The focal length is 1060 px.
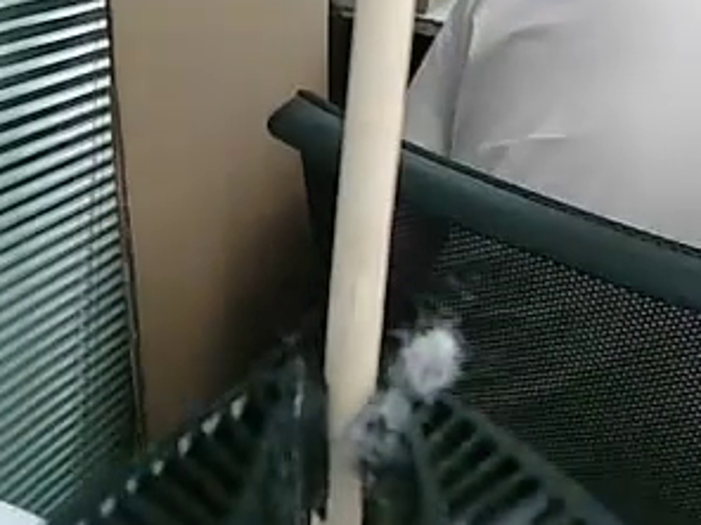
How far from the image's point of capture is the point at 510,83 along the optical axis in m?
0.70

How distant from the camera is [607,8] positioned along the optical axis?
667 mm

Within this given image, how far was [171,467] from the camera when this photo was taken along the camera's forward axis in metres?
0.11

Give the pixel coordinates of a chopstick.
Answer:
[382,74]

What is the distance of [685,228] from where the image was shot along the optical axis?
63.5cm

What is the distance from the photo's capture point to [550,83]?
0.68 m

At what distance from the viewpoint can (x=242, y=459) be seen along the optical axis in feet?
0.38

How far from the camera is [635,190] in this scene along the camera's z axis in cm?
64.4
